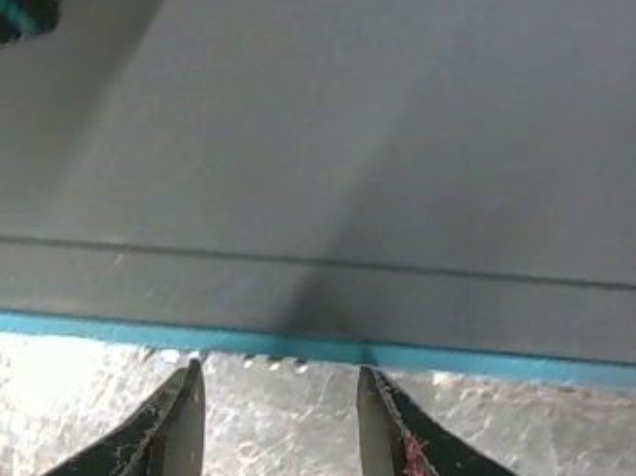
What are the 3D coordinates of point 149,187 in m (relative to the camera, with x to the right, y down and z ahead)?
(-0.035, -0.010, 0.147)

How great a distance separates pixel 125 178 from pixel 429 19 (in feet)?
0.22

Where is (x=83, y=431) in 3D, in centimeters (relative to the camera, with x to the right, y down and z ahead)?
(-6.6, 5.5, 19.6)

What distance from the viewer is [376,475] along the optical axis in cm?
11.6

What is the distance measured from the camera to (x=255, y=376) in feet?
0.63

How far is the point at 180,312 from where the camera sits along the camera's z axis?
14.8 cm

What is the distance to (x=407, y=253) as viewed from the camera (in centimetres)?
14.5

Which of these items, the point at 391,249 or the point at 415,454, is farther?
the point at 391,249

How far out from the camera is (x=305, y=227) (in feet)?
0.48

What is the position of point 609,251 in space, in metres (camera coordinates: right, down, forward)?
(0.057, 0.003, 0.143)

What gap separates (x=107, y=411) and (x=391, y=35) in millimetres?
126

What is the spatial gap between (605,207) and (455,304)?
0.03m

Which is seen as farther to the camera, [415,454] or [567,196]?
[567,196]

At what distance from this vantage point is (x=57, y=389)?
0.20 metres

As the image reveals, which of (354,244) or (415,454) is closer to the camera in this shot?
(415,454)

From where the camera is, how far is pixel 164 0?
14.4 cm

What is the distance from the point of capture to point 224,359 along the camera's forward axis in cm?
19.3

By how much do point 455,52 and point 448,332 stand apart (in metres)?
0.06

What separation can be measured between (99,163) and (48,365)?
0.251 ft

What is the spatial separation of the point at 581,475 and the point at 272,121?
126 mm

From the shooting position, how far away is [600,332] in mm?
144
